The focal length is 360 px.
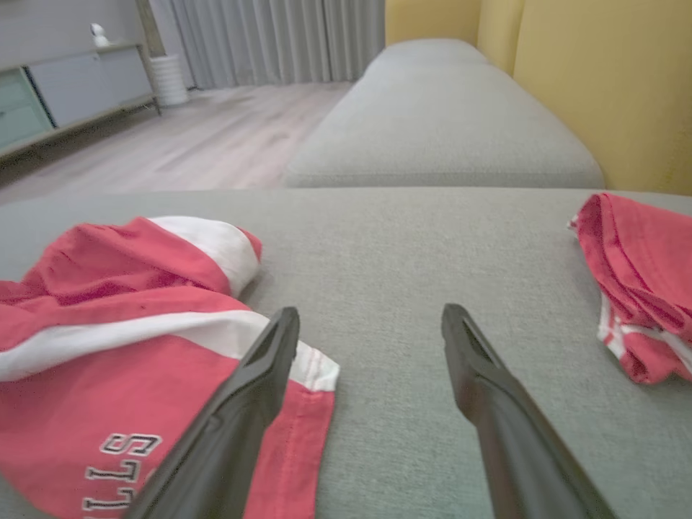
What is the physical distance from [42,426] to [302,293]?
159 millimetres

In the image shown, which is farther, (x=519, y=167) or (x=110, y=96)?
(x=110, y=96)

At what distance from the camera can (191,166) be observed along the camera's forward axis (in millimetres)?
1810

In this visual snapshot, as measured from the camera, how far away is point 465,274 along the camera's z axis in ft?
0.868

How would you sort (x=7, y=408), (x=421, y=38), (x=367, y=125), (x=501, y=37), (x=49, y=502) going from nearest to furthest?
(x=49, y=502)
(x=7, y=408)
(x=367, y=125)
(x=501, y=37)
(x=421, y=38)

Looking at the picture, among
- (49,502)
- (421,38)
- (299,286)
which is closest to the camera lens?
(49,502)

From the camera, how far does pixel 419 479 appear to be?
15.7 centimetres

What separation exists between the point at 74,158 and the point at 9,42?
2.678 ft

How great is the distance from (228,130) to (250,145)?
0.453 meters

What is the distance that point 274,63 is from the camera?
11.901ft

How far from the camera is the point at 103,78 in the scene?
239.6cm

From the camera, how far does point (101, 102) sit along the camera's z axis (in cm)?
238.7

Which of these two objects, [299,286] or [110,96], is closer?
[299,286]

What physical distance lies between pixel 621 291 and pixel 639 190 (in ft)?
1.392

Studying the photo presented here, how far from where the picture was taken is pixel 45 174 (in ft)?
6.464

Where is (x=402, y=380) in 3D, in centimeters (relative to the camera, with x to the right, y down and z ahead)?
(3.2, 6.9, 19.7)

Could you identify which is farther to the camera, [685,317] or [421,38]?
[421,38]

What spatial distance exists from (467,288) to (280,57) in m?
3.934

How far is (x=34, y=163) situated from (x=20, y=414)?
2660 millimetres

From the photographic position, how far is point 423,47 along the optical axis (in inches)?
75.16

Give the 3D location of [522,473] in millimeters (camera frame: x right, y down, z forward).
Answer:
(31, 38, 57)

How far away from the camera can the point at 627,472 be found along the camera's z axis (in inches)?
5.78

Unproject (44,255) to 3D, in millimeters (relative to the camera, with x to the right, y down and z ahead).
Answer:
(-226, -3, 273)
